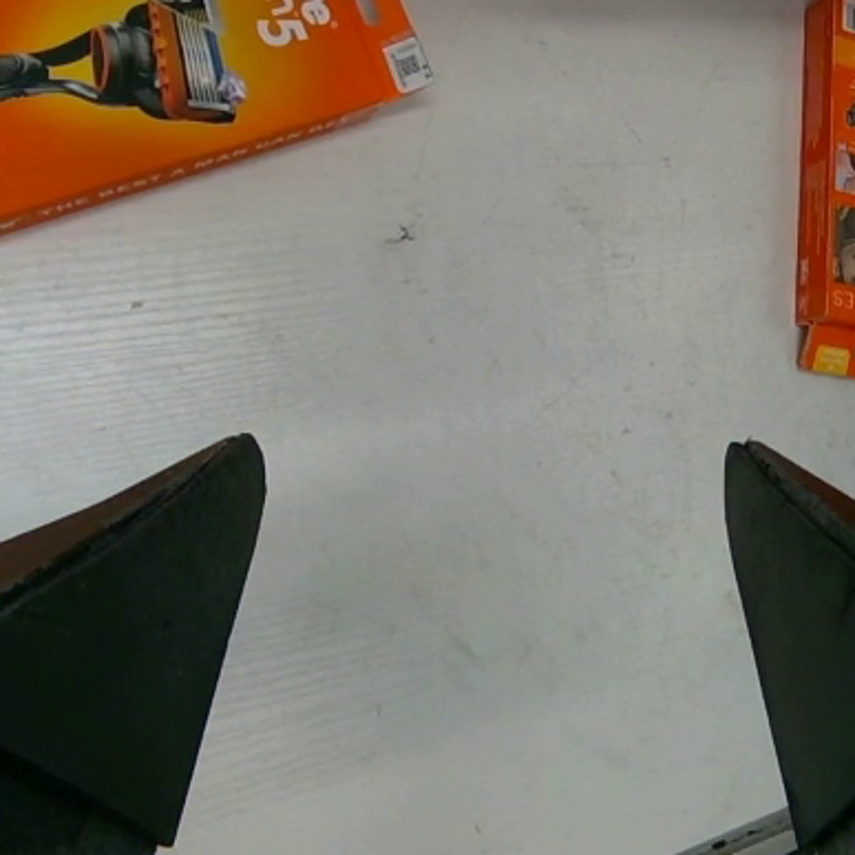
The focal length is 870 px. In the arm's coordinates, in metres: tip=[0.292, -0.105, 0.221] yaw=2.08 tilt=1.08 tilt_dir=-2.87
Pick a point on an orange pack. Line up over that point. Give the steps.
Orange pack: pixel (36, 62)
Where the gripper would land: (304, 467)
Offset right in the image ≈ -0.102 m
Offset up in the image ≈ 0.135 m
Image right, in the arm's axes = (cos(yaw), sin(yaw)) = (cos(2.08), sin(2.08)) = (-0.487, 0.873)
Image up, in the arm's axes = (-sin(yaw), cos(yaw)) = (-0.873, -0.487)
Move = offset right × image right + offset up × image up = -0.102 × (-0.487, 0.873) + 0.135 × (-0.873, -0.487) = (-0.068, -0.155) m
New position = tip + move = (0.292, -0.105) + (-0.068, -0.155) = (0.224, -0.260) m
Distance to move = √((-0.068)² + (-0.155)²) = 0.169 m
Lined up to begin with (within 0.02 m)? 0.169 ≥ 0.02, so no
